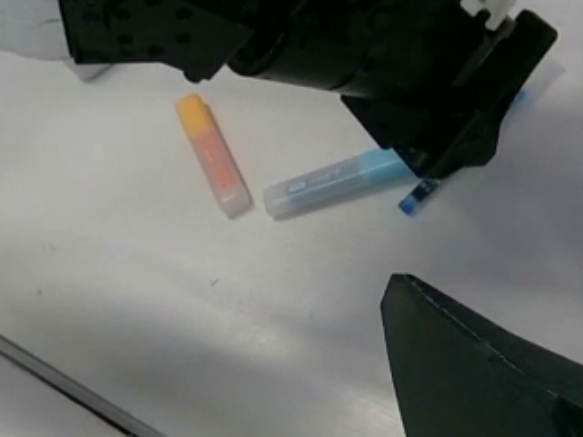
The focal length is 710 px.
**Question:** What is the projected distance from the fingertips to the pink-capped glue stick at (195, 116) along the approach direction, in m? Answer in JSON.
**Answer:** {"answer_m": 0.336}

